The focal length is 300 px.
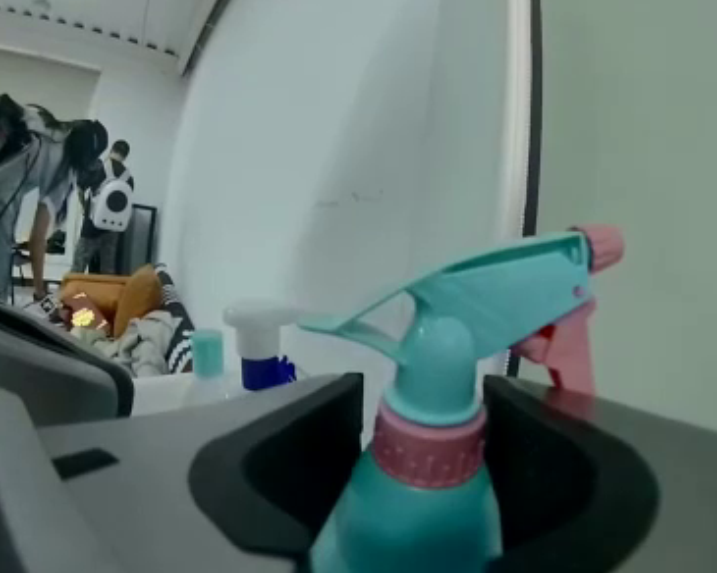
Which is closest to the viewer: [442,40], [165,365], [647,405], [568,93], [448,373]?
[448,373]

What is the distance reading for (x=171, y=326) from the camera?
87.7cm

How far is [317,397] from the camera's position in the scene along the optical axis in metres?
0.088

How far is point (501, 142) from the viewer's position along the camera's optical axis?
279 mm

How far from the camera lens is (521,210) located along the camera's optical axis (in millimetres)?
306

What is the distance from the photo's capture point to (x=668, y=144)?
0.171 metres

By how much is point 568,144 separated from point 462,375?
1.072 feet

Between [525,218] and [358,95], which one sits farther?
[525,218]

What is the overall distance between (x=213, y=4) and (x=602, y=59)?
310.1cm

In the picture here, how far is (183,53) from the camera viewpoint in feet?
8.862

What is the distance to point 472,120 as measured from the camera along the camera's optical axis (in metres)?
0.236

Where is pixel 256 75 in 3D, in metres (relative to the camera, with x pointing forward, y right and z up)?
(0.595, -0.266, 0.486)

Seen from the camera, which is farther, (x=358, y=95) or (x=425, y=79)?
(x=358, y=95)

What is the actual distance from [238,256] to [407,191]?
436mm

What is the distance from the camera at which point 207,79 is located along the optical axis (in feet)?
4.861

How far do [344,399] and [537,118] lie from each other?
371mm

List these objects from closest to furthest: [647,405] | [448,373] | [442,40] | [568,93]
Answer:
[448,373], [442,40], [647,405], [568,93]

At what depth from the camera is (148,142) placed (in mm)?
3168

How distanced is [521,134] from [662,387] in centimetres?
32.6

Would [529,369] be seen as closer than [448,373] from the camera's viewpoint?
No

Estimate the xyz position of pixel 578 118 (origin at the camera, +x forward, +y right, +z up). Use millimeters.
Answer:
(240, 245, 184)

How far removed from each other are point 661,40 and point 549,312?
0.382 metres

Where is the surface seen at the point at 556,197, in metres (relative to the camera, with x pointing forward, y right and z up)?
(0.274, 0.221, 0.095)
